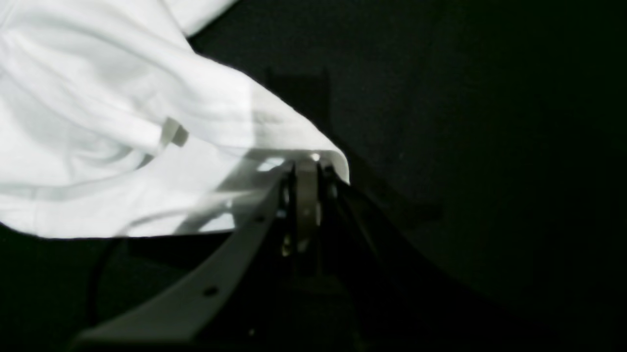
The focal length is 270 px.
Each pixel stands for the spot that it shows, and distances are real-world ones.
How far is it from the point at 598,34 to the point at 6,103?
14.77 inches

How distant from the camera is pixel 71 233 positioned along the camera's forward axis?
0.122 metres

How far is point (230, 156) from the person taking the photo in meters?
0.123

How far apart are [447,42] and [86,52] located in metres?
0.193

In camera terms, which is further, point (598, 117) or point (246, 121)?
point (598, 117)

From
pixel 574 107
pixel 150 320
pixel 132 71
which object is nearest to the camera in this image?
pixel 150 320

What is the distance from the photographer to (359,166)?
0.166 metres

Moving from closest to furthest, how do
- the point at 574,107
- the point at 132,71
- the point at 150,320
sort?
the point at 150,320 < the point at 132,71 < the point at 574,107

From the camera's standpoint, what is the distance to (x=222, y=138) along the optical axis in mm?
117

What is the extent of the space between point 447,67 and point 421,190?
0.084m

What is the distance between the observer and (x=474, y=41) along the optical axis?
180mm

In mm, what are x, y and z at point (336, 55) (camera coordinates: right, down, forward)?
(13, -70, 154)

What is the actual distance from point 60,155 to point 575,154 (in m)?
0.336

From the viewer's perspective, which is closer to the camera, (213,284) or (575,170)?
(213,284)

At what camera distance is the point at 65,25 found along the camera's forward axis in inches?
3.79

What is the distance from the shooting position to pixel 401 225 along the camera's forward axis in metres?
0.179

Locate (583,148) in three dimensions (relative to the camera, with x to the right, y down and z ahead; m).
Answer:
(0.226, -0.024, 0.222)

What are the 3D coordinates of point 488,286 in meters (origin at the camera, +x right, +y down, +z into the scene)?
(0.136, 0.086, 0.208)

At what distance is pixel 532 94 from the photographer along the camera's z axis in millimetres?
200

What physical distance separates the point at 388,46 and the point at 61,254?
20.6 cm

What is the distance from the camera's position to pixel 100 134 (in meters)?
0.104

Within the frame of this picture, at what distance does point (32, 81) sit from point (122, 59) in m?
0.030
